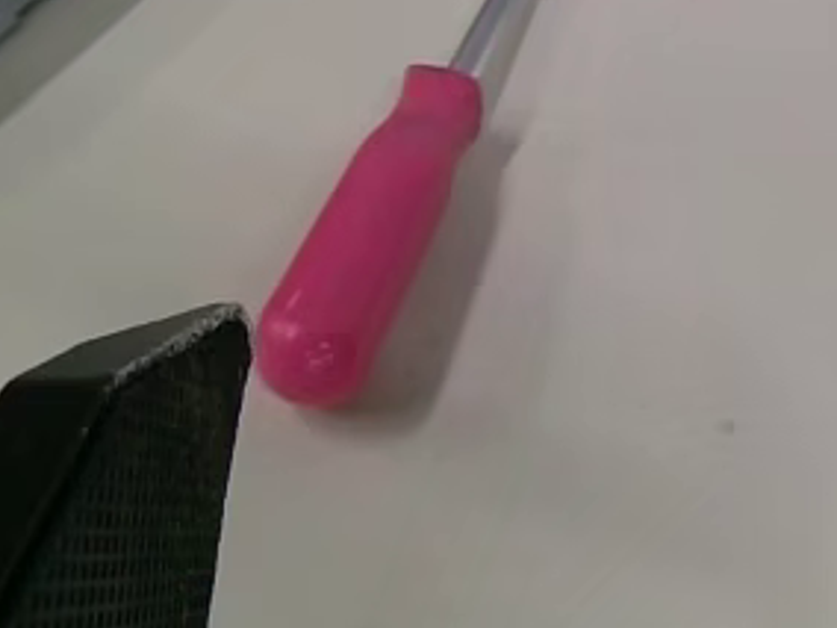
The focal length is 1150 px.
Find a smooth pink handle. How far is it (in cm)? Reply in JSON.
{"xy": [325, 319], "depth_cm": 19.6}
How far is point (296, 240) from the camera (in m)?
0.23
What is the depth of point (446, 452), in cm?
19.9
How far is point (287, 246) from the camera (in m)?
0.23
